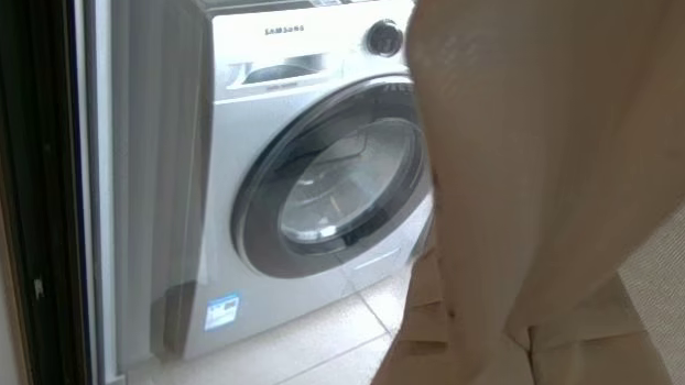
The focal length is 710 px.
Does the spot at 249,328 appear closer to the camera than the spot at 115,211 in this picture? Reply YES or NO. -> NO
Which is at a greater distance from the camera, the spot at 56,180 or the spot at 287,259? Reply in plain English. -> That would be the spot at 287,259.
Where along the depth axis is the spot at 17,268, counting from the camera (cm)? Round it. Reply in plain English. -> Depth: 107 centimetres.
Assess if the spot at 365,278 is at a larger distance from the camera than the spot at 71,256. Reply YES or NO. -> YES
